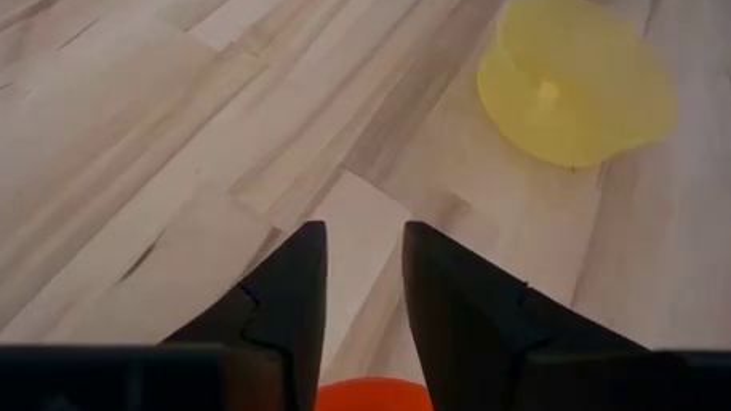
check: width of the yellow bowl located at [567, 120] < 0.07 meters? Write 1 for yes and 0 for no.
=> 0
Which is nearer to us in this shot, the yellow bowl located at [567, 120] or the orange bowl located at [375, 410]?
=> The orange bowl.
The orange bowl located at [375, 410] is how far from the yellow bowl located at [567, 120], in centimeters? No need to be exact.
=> 18 centimeters.
